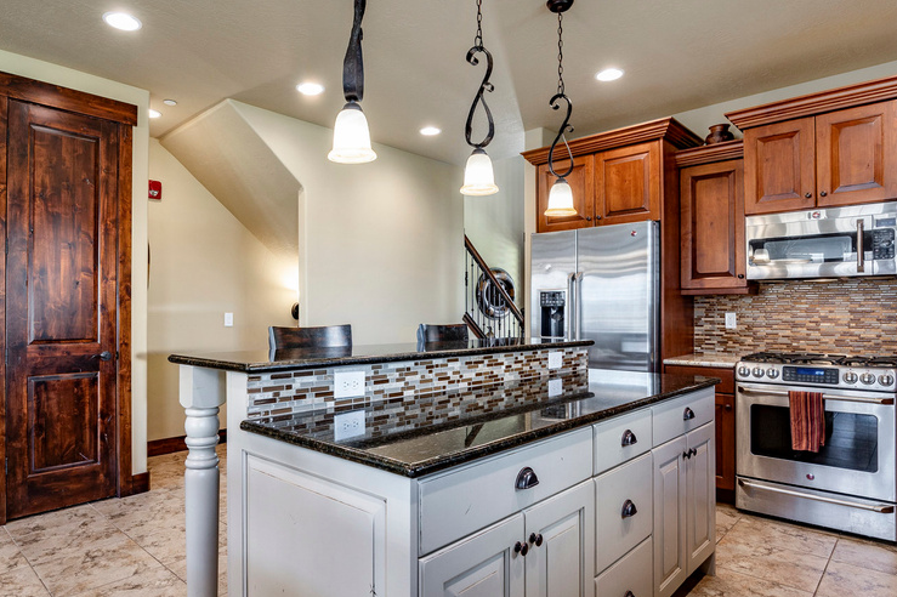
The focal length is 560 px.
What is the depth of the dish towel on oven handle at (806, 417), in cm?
299.4
